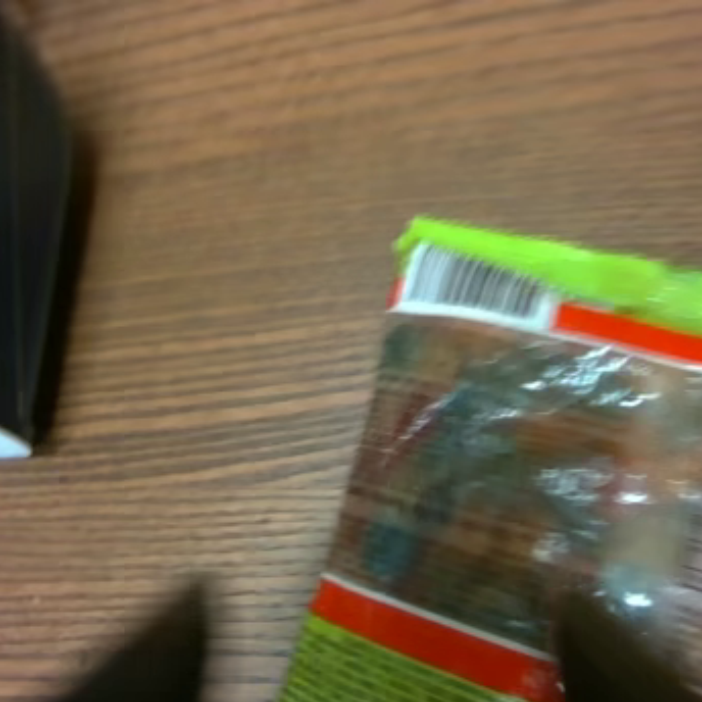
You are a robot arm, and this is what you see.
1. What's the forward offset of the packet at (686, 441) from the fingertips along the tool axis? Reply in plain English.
For the fingertips to be even with the packet, the arm must advance 7.6 centimeters.
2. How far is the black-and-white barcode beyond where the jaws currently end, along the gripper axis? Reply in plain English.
The fingertips would come level with the black-and-white barcode after a forward move of 11.1 centimeters.
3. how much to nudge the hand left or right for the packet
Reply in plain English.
Taken left-right from the claw, the packet is located 7.9 centimeters right.
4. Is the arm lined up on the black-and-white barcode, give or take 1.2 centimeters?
nope
